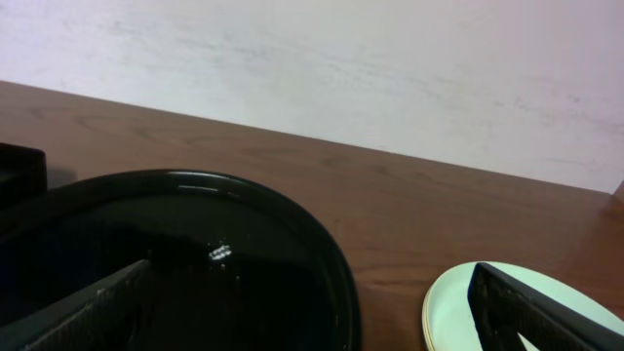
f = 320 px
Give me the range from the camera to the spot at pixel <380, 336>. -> About 10.8 in
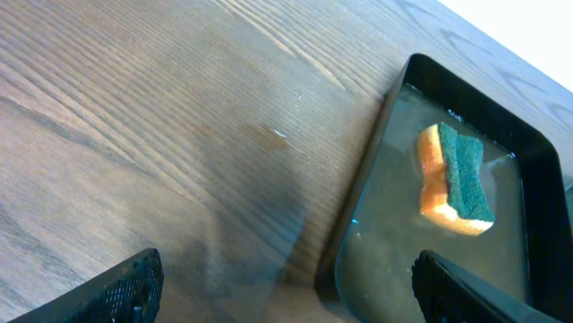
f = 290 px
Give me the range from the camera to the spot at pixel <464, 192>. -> About 9.2 in
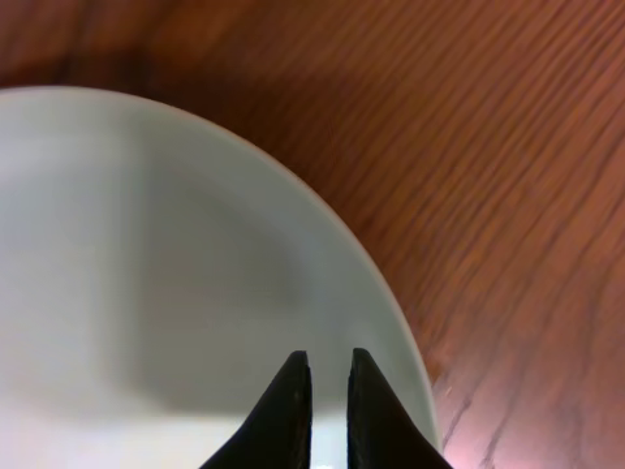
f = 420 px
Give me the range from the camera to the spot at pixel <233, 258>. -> About 5.0 in
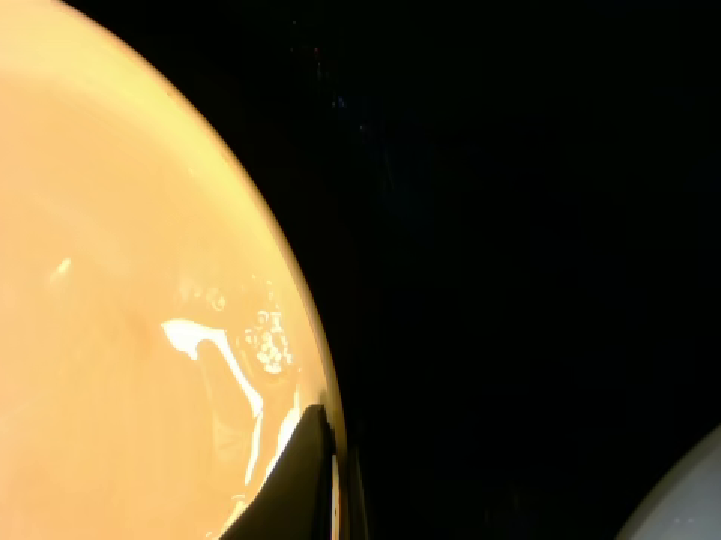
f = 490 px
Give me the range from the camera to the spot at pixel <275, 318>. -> About 3.6 in
